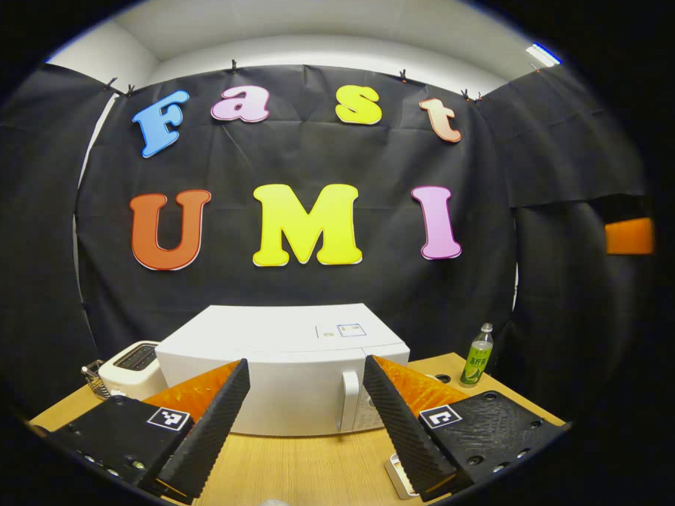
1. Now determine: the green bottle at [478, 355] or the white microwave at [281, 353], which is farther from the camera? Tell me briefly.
The more distant is the green bottle.
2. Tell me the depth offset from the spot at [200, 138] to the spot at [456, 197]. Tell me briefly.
Approximately 16.3 cm.
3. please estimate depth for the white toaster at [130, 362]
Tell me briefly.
It's 26.7 cm away.
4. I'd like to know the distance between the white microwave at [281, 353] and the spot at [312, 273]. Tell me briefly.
It's about 43.1 cm.
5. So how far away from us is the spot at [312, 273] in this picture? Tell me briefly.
About 70.5 cm.
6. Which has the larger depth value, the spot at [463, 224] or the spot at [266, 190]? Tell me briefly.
The spot at [463, 224] is further away.
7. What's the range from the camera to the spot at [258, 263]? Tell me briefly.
66.5 cm, roughly.
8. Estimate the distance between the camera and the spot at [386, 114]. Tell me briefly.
About 77.4 cm.
